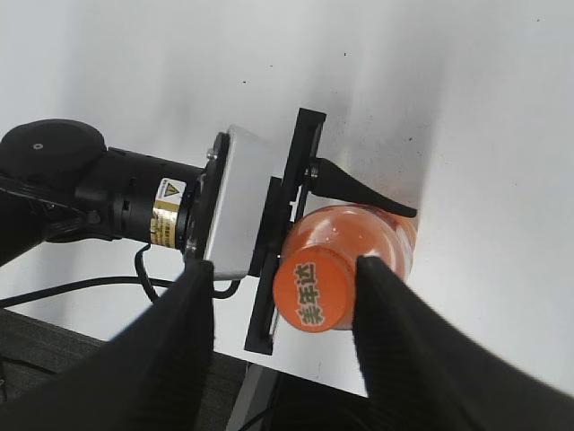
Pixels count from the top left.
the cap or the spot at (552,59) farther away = The spot at (552,59).
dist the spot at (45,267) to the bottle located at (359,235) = 44 cm.
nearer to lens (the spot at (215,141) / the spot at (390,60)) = The spot at (215,141).
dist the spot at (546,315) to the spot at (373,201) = 19 cm.
